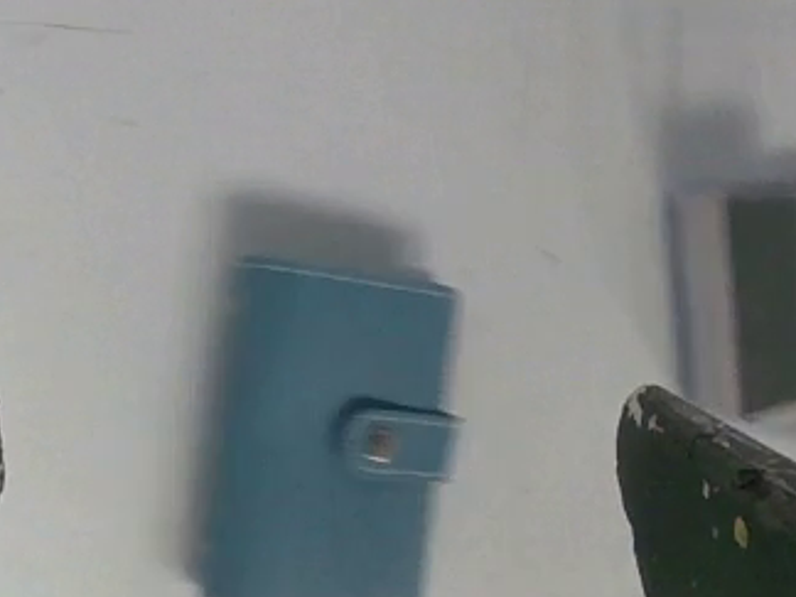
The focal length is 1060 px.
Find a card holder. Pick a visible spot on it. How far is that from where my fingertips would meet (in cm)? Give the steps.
Where the fingertips would meet: pixel (305, 420), depth ≈ 14.9 cm
Card holder: pixel (335, 431), depth ≈ 32.2 cm
Forward = object depth − fingertip depth = 32.2 − 14.9 = 17.3 cm
Right of the fingertips ≈ 0.7 cm
Down from the fingertips ≈ 2.6 cm
Distance = √(forward² + right² + down²) = √(17.3² + 0.7² + 2.6²) = 17.5 cm
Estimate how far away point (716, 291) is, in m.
0.395
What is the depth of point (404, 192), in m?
0.352
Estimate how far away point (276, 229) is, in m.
0.330
